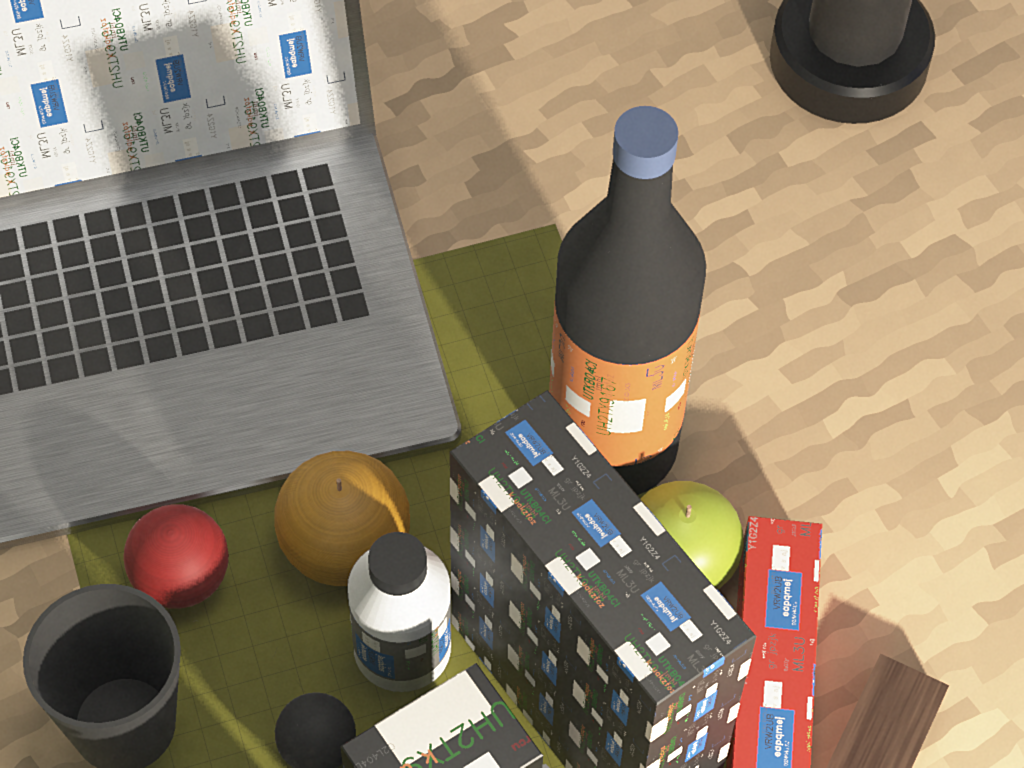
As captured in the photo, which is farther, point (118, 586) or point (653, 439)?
point (653, 439)

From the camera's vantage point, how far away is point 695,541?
4.283 feet

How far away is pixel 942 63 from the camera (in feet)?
5.057

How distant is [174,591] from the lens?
4.286 ft

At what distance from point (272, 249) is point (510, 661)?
314mm

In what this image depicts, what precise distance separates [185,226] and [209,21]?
0.411 feet

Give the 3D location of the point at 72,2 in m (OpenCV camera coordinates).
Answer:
(-0.248, -0.216, 1.380)

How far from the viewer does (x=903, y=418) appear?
141.2 cm

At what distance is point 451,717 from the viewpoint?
121.3 centimetres

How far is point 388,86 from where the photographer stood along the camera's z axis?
60.04 inches

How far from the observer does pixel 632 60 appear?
1.538 metres

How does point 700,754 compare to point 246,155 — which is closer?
point 700,754

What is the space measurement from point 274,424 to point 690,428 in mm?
239

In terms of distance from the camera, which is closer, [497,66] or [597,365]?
[597,365]

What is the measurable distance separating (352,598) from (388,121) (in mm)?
370

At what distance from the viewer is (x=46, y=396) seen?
1.396 metres

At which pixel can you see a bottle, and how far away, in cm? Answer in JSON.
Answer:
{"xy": [400, 613], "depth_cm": 125.0}

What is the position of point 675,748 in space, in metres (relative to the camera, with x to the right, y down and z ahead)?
(0.079, 0.177, 1.182)
